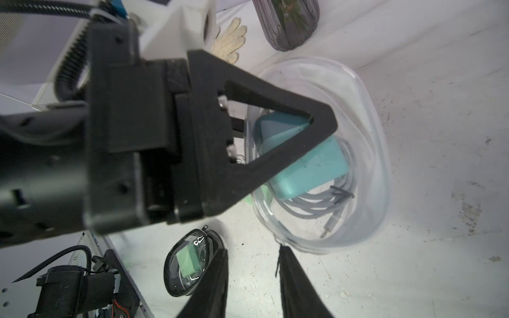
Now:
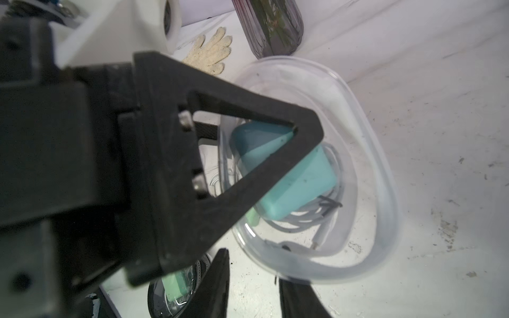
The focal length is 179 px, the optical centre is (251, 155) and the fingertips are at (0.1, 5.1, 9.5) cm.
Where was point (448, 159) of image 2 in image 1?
[473, 140]
